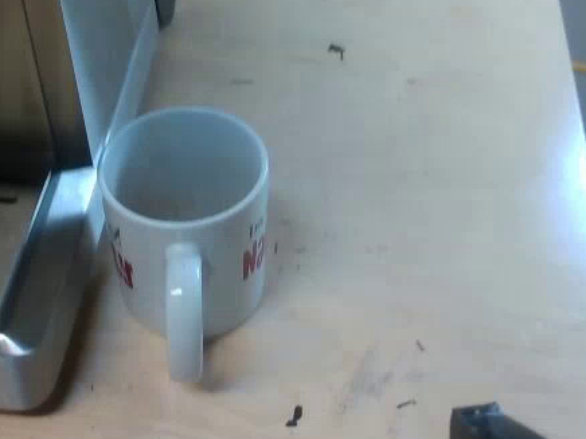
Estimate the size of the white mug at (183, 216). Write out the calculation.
True size ≈ 13.7 cm
Endpoints: (183, 108), (183, 380)
Size in pixels = 380 - 108 = 272 px
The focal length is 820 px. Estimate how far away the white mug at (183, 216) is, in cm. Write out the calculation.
Depth = focal length × true size / size in pixels = 820 × 13.7 / 272 = 41.3 cm
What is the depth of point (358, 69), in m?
0.57
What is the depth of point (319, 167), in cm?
51.5
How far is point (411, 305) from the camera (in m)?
0.45
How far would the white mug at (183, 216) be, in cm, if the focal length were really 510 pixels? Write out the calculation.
Depth = focal length × true size / size in pixels = 510 × 13.7 / 272 = 25.7 cm
